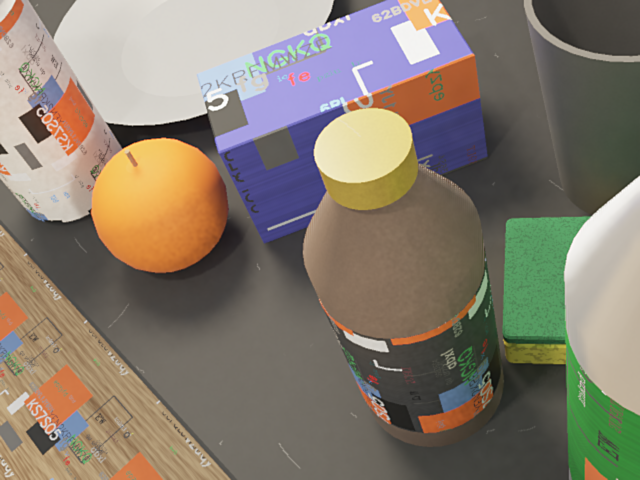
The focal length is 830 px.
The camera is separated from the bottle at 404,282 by 26.6 centimeters.
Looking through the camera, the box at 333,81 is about 39.7 centimeters away.
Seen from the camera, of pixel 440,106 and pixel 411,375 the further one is pixel 440,106.
